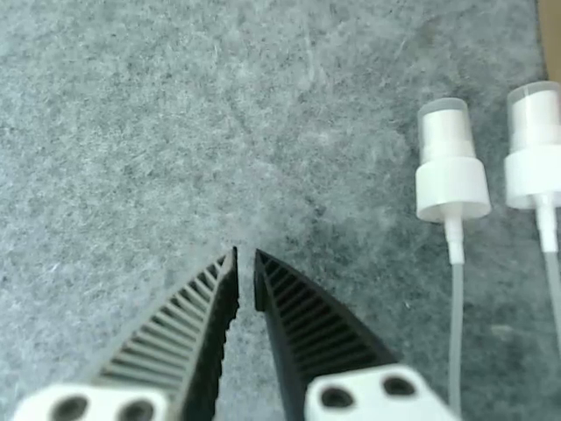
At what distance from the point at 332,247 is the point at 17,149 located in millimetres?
132

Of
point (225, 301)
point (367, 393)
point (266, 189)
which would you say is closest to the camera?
point (367, 393)

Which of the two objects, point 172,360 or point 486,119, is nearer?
point 172,360

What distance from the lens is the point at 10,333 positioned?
148 mm

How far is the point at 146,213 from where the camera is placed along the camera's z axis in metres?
0.148

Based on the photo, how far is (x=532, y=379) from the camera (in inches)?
4.89

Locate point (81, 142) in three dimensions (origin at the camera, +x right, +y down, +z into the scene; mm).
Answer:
(-78, -29, 156)

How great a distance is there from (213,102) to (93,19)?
65mm

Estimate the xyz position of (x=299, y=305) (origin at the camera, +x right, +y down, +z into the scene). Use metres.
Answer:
(0.005, 0.024, 0.106)

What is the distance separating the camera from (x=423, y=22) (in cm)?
14.7

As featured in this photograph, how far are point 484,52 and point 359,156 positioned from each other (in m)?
0.058

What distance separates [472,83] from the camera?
0.141m

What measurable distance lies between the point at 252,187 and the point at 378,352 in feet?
0.250

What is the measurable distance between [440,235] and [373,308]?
0.033 meters

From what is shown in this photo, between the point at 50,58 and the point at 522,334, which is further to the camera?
the point at 50,58

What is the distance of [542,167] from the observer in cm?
12.0

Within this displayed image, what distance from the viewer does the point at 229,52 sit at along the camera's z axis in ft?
0.506

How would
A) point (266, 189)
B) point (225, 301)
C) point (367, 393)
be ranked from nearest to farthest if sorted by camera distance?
point (367, 393) < point (225, 301) < point (266, 189)

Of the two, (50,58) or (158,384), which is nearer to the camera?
(158,384)

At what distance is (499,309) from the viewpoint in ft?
0.422

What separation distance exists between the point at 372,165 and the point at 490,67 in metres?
0.054

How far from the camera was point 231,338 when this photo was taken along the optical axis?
138 millimetres

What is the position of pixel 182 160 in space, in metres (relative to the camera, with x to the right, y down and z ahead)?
(-0.037, -0.021, 0.150)
